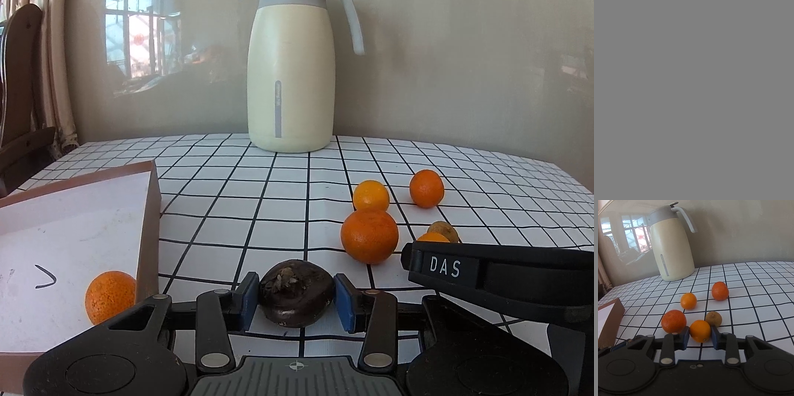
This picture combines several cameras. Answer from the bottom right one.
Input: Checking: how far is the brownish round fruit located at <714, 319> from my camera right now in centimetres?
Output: Depth: 16.1 centimeters.
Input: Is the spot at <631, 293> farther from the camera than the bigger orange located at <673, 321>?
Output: Yes
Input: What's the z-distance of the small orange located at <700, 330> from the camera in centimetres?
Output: 12.7 centimeters.
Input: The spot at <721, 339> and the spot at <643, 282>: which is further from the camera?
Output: That's the spot at <643, 282>.
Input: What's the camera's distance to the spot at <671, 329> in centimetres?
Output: Around 16.4 centimeters.
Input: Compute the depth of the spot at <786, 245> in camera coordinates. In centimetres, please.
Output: Estimated at 33.3 centimeters.
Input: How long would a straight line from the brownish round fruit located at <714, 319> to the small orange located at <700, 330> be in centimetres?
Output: Looks like 4.0 centimeters.
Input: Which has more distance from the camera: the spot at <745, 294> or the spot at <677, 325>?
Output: Probably the spot at <745, 294>.
